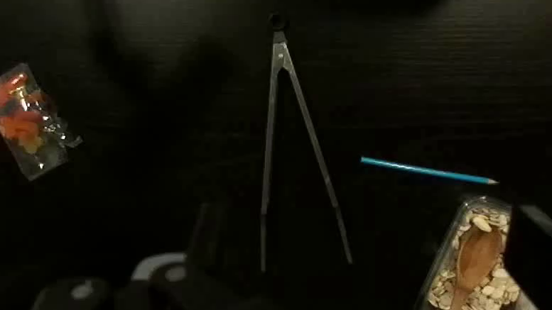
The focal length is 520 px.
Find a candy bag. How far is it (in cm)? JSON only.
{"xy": [23, 118], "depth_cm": 69.5}
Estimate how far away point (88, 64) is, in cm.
66.8
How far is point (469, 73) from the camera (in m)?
0.62
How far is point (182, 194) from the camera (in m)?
0.70
